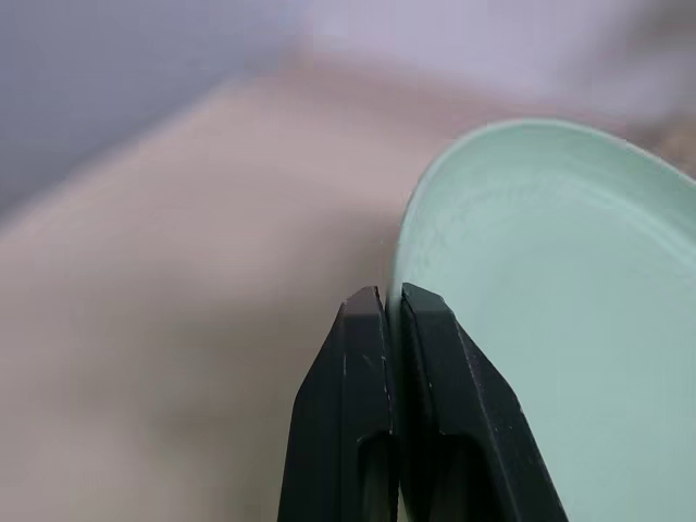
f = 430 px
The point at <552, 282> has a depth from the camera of 158 millimeters.
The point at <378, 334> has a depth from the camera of 75 millimeters.
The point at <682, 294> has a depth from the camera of 181 millimeters.
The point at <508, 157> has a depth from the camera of 156 millimeters.
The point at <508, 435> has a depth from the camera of 60 millimeters.
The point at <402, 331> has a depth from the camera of 81 millimeters.
